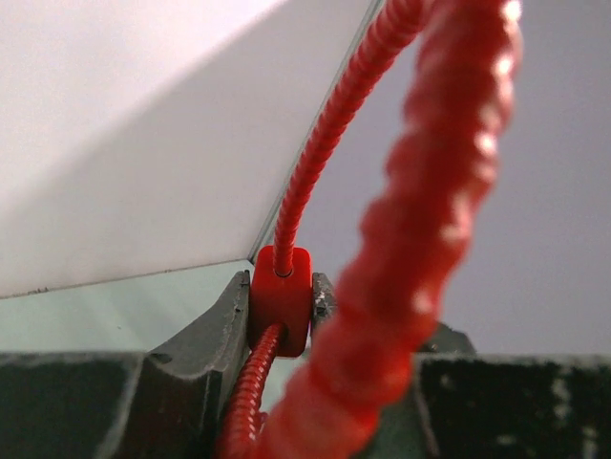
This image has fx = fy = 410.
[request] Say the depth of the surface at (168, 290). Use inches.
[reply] Estimated at 33.4 in.
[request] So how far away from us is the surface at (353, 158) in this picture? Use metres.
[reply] Estimated at 0.996 m.
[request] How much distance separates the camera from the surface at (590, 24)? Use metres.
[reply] About 0.716 m.
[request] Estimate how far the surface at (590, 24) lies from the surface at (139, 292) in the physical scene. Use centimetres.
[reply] ~94.8 cm
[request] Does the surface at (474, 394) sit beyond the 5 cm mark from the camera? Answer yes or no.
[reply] No.
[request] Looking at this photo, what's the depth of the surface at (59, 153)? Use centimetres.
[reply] It's about 58.9 cm away.
